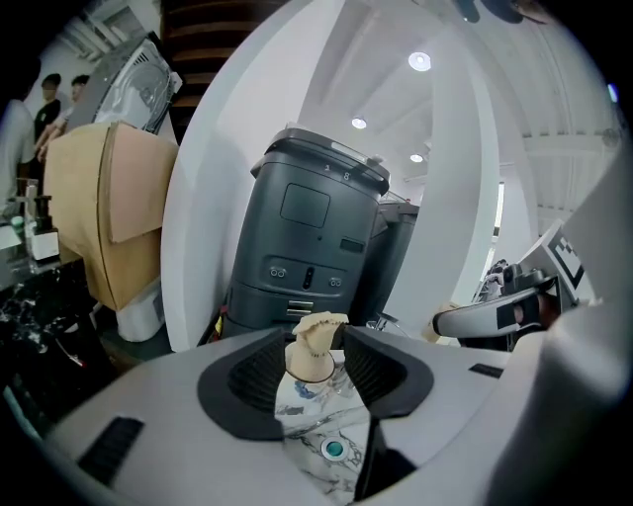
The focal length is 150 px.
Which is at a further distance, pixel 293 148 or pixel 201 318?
pixel 201 318

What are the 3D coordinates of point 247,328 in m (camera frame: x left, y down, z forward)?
(0.274, 0.306, 0.541)

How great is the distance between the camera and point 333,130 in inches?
169.59

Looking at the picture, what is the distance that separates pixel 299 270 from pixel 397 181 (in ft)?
22.632

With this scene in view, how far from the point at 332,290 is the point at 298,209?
34.4 centimetres

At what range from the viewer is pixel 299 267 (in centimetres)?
53.4

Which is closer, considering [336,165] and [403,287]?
[336,165]

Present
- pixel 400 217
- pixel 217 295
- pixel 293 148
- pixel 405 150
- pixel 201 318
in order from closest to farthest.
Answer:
pixel 293 148, pixel 201 318, pixel 217 295, pixel 400 217, pixel 405 150

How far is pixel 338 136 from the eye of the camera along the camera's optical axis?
4.446 meters

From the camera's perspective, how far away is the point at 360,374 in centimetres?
7.7

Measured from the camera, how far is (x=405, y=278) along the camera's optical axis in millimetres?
538

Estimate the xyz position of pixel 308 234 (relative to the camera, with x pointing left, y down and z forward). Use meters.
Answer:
(0.025, -0.066, 0.516)

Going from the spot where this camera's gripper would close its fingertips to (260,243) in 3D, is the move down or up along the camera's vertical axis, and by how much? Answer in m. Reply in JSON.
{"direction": "up", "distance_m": 0.087}

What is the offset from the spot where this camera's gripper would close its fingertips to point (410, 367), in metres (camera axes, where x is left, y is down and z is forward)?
(-0.031, -0.007, -0.064)

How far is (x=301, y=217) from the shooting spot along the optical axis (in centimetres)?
49.8

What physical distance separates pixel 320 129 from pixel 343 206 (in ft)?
18.125

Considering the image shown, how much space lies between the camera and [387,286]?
798mm

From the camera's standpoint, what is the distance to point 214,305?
0.668 meters

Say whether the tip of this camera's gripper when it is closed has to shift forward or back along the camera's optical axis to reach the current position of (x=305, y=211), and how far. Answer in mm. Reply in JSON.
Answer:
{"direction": "forward", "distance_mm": 387}

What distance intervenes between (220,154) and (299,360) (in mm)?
597

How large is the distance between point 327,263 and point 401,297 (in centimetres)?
32.4

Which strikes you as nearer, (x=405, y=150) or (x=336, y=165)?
(x=336, y=165)

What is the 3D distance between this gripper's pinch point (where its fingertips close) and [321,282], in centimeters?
46.7

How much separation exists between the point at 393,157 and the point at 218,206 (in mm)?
6641

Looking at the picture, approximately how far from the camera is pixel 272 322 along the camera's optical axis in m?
0.553

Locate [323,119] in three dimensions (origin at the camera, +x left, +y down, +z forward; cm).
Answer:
(-29.4, -452.7, 401.9)

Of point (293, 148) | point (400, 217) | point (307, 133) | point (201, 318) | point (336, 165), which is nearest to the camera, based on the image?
point (307, 133)
